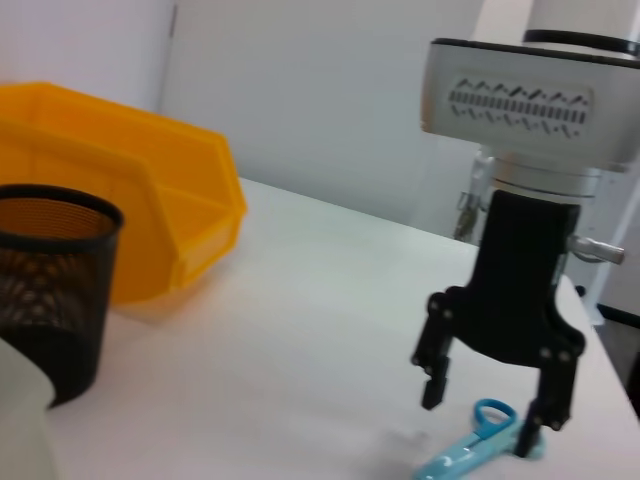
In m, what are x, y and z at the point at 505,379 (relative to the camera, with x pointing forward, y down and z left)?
(0.502, 0.112, -0.157)

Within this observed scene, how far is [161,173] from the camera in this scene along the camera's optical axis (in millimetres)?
547

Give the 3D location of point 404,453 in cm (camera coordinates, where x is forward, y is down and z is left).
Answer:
(38.4, 13.2, -5.7)

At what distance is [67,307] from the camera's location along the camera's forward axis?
33.2 cm

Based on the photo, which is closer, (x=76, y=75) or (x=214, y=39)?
(x=76, y=75)

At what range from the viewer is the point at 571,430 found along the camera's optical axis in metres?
0.455

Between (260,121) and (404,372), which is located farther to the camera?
(260,121)

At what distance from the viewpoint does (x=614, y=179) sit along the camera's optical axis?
1.963 meters

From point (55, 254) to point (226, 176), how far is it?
0.240 m

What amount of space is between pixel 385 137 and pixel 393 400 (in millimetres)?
486

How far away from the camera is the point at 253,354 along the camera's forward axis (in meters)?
0.447

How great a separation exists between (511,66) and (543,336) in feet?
0.453

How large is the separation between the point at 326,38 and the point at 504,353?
1.950ft

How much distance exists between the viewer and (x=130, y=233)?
427mm

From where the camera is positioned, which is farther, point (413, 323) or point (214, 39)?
point (214, 39)

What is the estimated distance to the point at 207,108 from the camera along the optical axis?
873mm

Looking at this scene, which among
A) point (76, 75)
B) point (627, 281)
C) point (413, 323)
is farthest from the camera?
point (627, 281)

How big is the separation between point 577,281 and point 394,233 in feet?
5.088

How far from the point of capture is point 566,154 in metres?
0.264

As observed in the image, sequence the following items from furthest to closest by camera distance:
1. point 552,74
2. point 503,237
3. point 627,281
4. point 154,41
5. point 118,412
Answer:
point 627,281
point 154,41
point 118,412
point 503,237
point 552,74

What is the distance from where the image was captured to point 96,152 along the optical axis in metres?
0.413

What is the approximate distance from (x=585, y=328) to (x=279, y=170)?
1.493 feet

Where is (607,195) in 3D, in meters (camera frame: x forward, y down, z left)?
(1.985, -0.152, -0.949)
